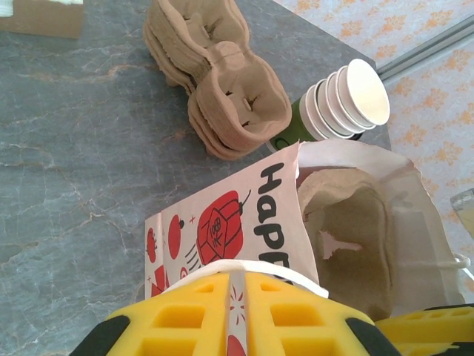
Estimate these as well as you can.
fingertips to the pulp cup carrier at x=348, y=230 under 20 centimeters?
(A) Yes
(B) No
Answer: A
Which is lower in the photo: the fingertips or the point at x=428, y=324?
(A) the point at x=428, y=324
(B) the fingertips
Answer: A
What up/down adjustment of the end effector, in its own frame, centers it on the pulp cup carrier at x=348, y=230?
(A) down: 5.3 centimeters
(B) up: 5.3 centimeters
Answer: A
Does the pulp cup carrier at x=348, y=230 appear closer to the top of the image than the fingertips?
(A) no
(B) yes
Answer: B
